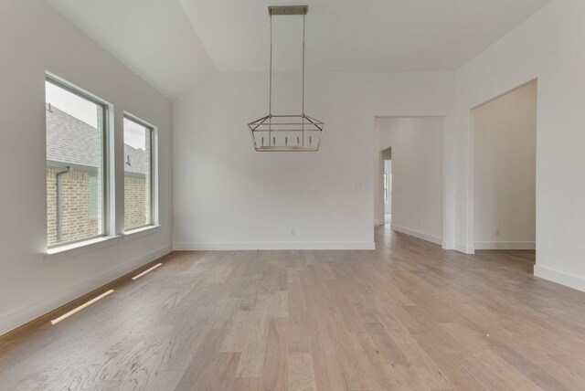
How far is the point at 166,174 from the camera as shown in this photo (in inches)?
185

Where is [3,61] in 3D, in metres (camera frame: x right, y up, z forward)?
(-2.05, 0.95, 1.96)

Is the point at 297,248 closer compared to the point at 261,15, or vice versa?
the point at 261,15

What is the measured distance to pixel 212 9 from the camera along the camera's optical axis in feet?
10.6

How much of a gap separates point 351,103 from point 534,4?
2538 millimetres

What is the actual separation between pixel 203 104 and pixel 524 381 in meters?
5.14

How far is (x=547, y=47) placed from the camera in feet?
10.4

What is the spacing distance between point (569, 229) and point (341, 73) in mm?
3840

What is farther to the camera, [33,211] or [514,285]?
[514,285]

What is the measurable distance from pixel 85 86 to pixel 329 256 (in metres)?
3.78

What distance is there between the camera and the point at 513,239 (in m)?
4.97

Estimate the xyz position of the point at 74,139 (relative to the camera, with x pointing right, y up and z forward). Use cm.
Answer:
(-218, 56, 276)

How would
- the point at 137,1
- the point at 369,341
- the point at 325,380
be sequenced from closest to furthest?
the point at 325,380 → the point at 369,341 → the point at 137,1

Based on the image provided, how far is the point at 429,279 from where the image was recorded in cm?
324

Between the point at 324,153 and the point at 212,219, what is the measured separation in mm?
2326

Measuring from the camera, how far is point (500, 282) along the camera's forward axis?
310 centimetres

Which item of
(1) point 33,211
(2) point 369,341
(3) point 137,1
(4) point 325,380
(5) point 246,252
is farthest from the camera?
(5) point 246,252

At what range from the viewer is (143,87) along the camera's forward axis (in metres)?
3.92

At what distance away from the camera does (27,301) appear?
2139 mm

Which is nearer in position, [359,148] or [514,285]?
[514,285]

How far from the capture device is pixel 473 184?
15.1 feet

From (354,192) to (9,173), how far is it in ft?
14.2

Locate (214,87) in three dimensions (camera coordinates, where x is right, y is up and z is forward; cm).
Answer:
(-139, 192, 491)
